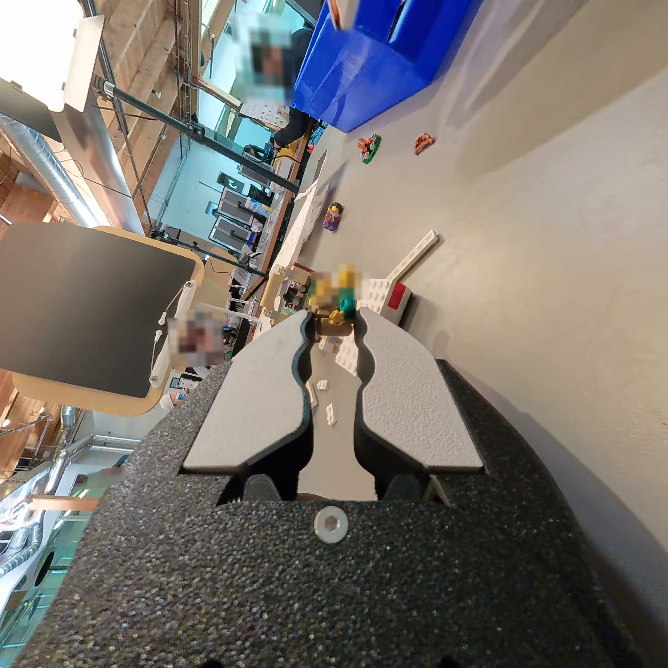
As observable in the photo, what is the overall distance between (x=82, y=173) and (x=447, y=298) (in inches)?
200.79

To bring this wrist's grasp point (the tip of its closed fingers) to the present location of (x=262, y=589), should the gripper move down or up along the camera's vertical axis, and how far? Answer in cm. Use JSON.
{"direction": "down", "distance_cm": 4.8}

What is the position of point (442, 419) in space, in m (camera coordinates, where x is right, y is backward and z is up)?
(0.029, -0.074, -0.022)

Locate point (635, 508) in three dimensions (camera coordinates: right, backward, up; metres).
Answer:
(0.080, -0.075, -0.046)

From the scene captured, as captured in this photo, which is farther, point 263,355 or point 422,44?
point 422,44

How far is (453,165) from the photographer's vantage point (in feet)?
0.630

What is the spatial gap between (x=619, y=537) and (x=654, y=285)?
0.239 feet

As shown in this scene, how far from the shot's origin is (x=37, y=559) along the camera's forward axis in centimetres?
490.3

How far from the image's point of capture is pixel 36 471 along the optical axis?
15.510 ft

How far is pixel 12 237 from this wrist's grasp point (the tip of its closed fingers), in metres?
0.817

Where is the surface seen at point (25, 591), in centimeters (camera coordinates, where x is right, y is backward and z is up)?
(-508.0, -462.1, -424.8)

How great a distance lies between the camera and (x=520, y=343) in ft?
0.376

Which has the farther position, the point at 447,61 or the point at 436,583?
the point at 447,61

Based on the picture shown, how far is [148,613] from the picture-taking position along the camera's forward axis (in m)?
0.040

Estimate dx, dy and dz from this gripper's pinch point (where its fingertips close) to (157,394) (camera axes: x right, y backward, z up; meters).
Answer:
(-0.330, -0.379, -0.122)

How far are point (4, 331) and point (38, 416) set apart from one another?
6.591 meters

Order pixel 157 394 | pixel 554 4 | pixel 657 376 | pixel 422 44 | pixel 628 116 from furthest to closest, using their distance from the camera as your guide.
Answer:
pixel 157 394, pixel 422 44, pixel 554 4, pixel 628 116, pixel 657 376

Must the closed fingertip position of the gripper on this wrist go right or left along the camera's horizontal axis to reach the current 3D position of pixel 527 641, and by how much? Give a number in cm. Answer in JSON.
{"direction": "right", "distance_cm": 2.7}

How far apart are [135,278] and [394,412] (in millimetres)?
631

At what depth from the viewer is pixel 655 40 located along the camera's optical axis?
105mm

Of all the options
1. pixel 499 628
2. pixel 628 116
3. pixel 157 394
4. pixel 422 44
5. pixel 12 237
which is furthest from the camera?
pixel 12 237

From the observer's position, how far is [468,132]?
188 millimetres

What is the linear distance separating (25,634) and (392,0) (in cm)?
819.4

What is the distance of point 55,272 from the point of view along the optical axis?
0.538 meters

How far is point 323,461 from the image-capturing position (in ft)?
0.720

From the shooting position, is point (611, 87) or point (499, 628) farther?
point (611, 87)
